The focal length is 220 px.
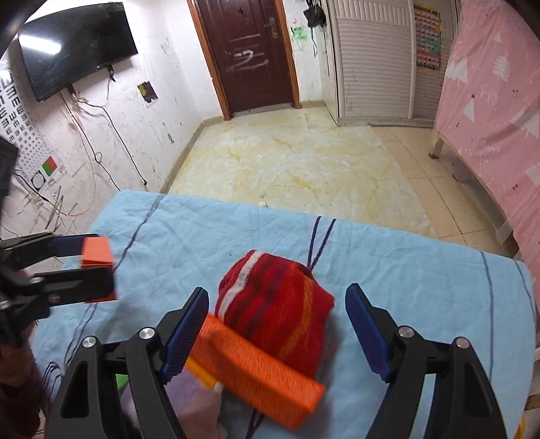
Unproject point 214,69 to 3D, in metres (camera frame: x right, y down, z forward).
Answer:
(-0.605, -1.650, 1.910)

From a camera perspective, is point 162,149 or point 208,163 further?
point 208,163

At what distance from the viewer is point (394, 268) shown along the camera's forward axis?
0.473ft

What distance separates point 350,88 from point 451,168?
1071 mm

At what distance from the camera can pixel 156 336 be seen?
0.219 ft

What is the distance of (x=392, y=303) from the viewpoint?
0.419 ft

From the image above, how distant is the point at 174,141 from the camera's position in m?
1.79

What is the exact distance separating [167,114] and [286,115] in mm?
1229

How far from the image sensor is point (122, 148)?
1.12 m

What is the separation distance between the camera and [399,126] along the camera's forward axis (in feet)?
5.66

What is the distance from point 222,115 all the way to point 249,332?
268.8 centimetres

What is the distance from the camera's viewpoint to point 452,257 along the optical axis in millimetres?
134

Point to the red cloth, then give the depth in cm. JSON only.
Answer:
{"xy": [277, 307], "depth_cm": 12.0}

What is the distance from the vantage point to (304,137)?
1779 mm

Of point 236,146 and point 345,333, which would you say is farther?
point 236,146

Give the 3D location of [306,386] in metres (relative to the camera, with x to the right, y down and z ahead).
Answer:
(0.019, 0.088, 0.090)

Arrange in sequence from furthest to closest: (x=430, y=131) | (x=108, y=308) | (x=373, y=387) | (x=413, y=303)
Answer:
(x=430, y=131)
(x=108, y=308)
(x=413, y=303)
(x=373, y=387)

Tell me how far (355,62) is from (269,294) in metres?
1.96
